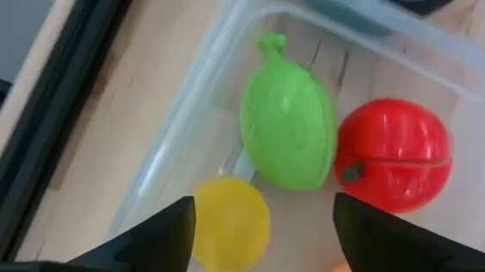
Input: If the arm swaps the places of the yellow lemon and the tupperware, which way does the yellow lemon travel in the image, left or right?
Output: right
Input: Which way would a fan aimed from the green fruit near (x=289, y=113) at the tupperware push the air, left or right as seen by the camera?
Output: right
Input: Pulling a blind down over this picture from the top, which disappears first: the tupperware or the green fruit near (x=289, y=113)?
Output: the tupperware
